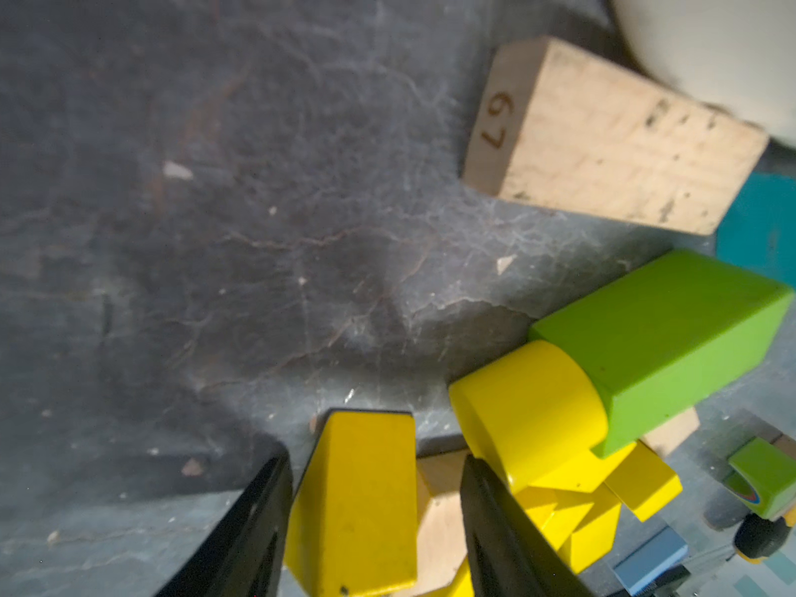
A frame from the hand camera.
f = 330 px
Question: How much up-down offset separates the rounded yellow block located at (525, 414) from the TCP's approach line in the tool frame? Use m. Use a full sentence.
Answer: Aligning the fingers with the rounded yellow block located at (525, 414), as seen in the wrist camera, takes a vertical move of 0.021 metres up.

Question: Looking at this frame, should the TCP go left to align with the tan block located at (603, 145)? True or false?
Answer: false

Question: Forward distance along the approach axis, fingertips to the tan block located at (603, 145)? Use m. Use a full sentence.
Answer: The remaining forward travel before the fingers are even with the tan block located at (603, 145) is 0.006 metres.

Question: How much should the hand move in the plane normal to the approach direction to point right at the green bar located at (665, 336)? Use m. Use a full sentence.
Answer: To point right at the green bar located at (665, 336), I need to shift 0.077 metres right and 0.038 metres up.

Question: How far is it, along the gripper's heading, from the fingertips to the green bar located at (665, 336)? Use m. Use a full sentence.
Answer: Only counting the approach direction, the green bar located at (665, 336) is forward of the fingertip plane by 0.011 metres.

Question: How far do I need to slide sideways to line up with the upright yellow block located at (354, 491)? Use m. Use a full sentence.
Answer: In the left-right direction, the upright yellow block located at (354, 491) is displaced from the claw by 0.005 metres left.

Question: To aim straight at the tan block located at (603, 145), how far up or down in the gripper's own frame should the gripper travel? Use m. Use a full sentence.
Answer: In the wrist view, the vertical jog that puts the tool tip in line with the tan block located at (603, 145) is 0.082 metres up.

Question: How should I move, left or right, to get my gripper in line with the rounded yellow block located at (525, 414)? Use a full sentence.
Answer: In the photo, the rounded yellow block located at (525, 414) is found to the right of the gripper.

